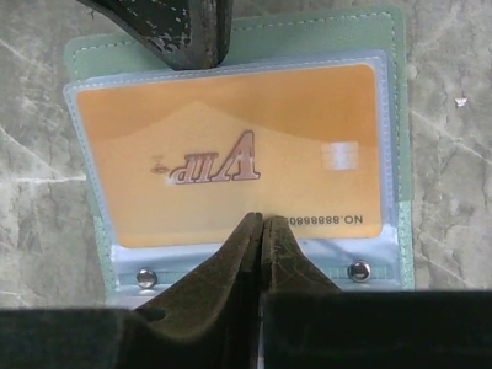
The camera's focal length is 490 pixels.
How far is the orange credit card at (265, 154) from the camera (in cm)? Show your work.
Physical span ~ 9.0 cm
Endpoints: (92, 162), (378, 149)
Span in the image = sqrt((378 - 92)**2 + (162 - 149)**2) = 286 px
Distance from the camera = focal length * physical span / span in the image = 490 * 9.0 / 286 = 15.4 cm
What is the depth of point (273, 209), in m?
0.150
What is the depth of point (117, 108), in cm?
14.9
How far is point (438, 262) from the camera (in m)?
0.151
